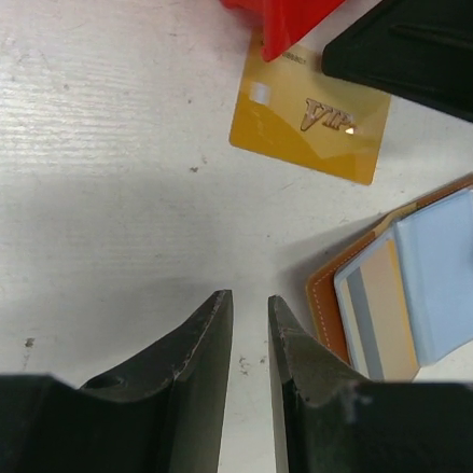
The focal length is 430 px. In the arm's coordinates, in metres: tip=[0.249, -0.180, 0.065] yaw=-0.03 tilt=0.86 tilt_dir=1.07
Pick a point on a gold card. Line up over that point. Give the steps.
Gold card: pixel (304, 117)
Where the gripper would land: (200, 277)
Gap right in the image ≈ 0.054 m
Gap up in the image ≈ 0.075 m
Image right, in the arm's axes = (cos(yaw), sin(yaw)) = (cos(-0.03), sin(-0.03)) = (1.000, -0.030)
Image up, in the arm's axes = (-sin(yaw), cos(yaw)) = (0.030, 1.000)
Move = gap right * image right + gap up * image up = 0.054 * (1.000, -0.030) + 0.075 * (0.030, 1.000) = (0.056, 0.073) m
Goal = tip + move = (0.249, -0.180) + (0.056, 0.073) = (0.305, -0.107) m
Length of the move = sqrt(0.056^2 + 0.073^2) = 0.092 m
Lined up already (within 0.02 m)? 0.092 >= 0.02, so no
